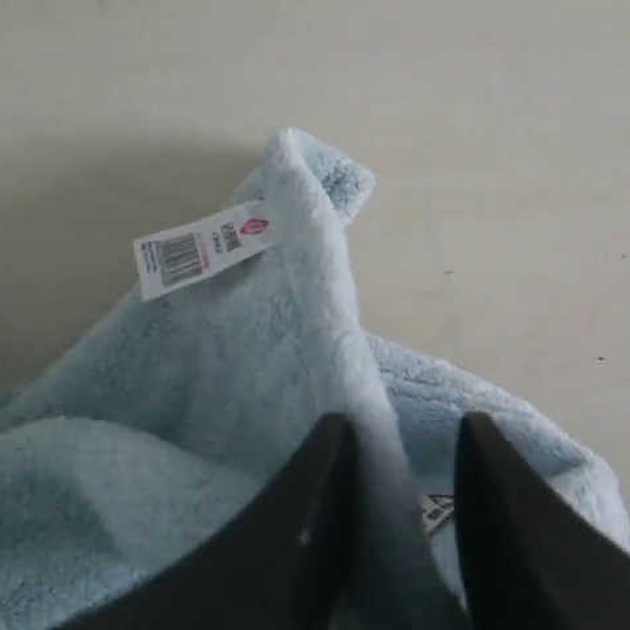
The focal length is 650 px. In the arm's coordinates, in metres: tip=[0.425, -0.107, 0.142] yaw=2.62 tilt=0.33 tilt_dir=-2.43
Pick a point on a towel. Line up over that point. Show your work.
Towel: at (183, 400)
Spot straight below the gripper: (366, 347)
Gap right in the image ~ -0.069 m
Gap up in the image ~ -0.018 m
Image right, in the arm's axes = (cos(yaw), sin(yaw)) = (cos(2.62), sin(2.62)) = (-0.867, 0.498)
Image up, in the arm's axes = (-sin(yaw), cos(yaw)) = (-0.498, -0.867)
Move = gap right * image right + gap up * image up = -0.069 * (-0.867, 0.498) + (-0.018) * (-0.498, -0.867) = (0.069, -0.019) m
New position = tip + move = (0.425, -0.107) + (0.069, -0.019) = (0.494, -0.126) m
Distance to move = sqrt(0.069**2 + (-0.019)**2) = 0.072 m
Lined up before moving (within 0.02 m)? 0.072 >= 0.02, so no
